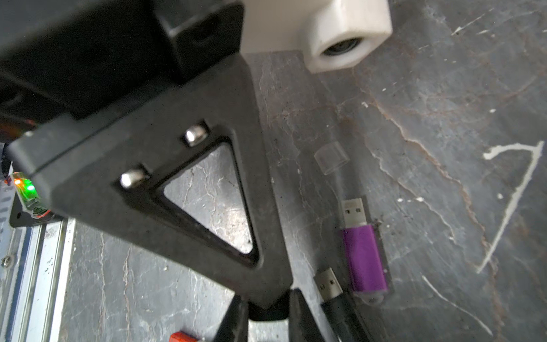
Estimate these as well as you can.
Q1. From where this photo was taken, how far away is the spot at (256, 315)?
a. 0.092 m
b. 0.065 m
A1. a

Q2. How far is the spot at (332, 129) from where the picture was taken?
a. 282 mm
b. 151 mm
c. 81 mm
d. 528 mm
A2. b

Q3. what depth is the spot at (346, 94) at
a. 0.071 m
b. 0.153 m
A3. b

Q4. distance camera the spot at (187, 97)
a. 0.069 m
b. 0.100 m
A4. a

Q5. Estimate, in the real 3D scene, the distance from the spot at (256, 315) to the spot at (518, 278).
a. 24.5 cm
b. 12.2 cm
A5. b

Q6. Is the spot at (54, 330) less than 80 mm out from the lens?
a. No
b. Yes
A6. a

